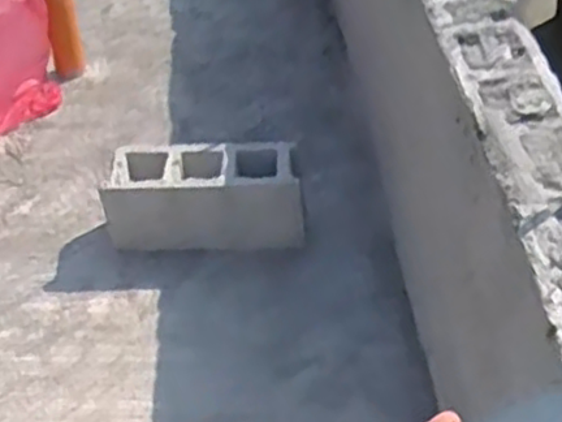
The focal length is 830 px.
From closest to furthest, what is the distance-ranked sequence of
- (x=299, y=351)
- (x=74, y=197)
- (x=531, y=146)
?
1. (x=531, y=146)
2. (x=299, y=351)
3. (x=74, y=197)

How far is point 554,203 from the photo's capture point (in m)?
0.883

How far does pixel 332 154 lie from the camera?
1807 millimetres

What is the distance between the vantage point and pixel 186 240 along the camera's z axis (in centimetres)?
160.9

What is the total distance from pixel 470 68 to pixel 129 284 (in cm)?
83.0

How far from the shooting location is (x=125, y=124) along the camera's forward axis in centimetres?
189.7

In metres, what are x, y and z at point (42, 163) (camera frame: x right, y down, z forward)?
(-0.534, -0.106, 1.817)

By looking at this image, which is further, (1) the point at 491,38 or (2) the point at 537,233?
(1) the point at 491,38

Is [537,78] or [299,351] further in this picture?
[299,351]

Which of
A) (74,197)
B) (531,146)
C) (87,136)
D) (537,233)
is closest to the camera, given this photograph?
(537,233)

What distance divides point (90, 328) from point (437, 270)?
24.90 inches

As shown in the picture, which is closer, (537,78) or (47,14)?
(537,78)

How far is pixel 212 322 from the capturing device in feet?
5.262

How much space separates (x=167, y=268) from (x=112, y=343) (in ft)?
0.644

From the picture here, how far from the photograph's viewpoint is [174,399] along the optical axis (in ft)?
4.689

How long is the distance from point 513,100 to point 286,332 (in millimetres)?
728

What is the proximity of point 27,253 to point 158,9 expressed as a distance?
86.4 cm

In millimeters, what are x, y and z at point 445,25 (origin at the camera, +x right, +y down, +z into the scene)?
(221, -250, 1118)

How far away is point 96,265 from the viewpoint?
1.635 metres

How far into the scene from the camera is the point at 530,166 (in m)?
0.924

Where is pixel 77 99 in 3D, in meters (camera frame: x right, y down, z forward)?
(-0.495, -0.271, 1.977)

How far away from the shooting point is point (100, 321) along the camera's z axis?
59.72 inches

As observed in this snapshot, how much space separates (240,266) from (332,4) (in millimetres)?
844
